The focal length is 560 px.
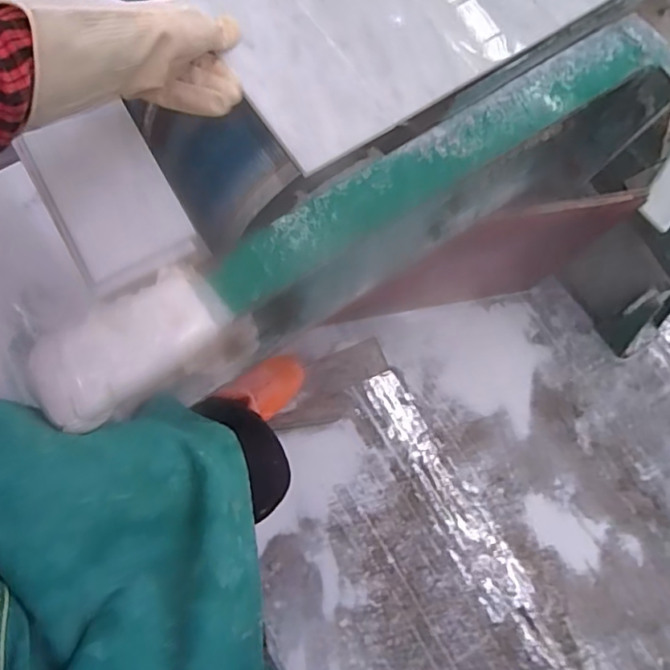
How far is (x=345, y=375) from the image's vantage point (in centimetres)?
104.3

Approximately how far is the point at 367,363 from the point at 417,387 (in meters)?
0.229

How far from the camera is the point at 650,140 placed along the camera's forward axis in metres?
0.961

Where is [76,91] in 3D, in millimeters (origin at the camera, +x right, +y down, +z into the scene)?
(-184, -173, 368)

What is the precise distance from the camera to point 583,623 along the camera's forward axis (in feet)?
3.816

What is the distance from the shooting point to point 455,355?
126.1cm

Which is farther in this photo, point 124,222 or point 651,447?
point 651,447

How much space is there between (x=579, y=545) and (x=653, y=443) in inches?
10.78

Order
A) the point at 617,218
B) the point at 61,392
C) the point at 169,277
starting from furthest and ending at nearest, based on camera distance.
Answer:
the point at 617,218
the point at 169,277
the point at 61,392

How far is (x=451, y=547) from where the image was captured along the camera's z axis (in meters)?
1.156

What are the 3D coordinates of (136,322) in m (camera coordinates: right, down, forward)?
(-0.166, -0.011, 0.447)

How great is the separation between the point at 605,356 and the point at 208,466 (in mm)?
1077

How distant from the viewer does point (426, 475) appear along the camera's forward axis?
1.186 m

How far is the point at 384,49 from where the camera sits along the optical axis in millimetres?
524

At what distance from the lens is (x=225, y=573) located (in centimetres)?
46.7

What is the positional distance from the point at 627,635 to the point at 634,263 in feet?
2.321

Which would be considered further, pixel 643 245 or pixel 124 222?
pixel 643 245

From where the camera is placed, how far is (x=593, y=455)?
4.075 ft

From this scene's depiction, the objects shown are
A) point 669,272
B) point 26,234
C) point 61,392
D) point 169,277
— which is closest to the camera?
point 61,392

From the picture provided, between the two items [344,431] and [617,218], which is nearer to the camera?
[617,218]

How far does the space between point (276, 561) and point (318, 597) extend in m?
0.100

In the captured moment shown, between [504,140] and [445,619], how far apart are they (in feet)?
3.015

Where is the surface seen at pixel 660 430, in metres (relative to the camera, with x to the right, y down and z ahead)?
(0.675, 0.194, 1.284)
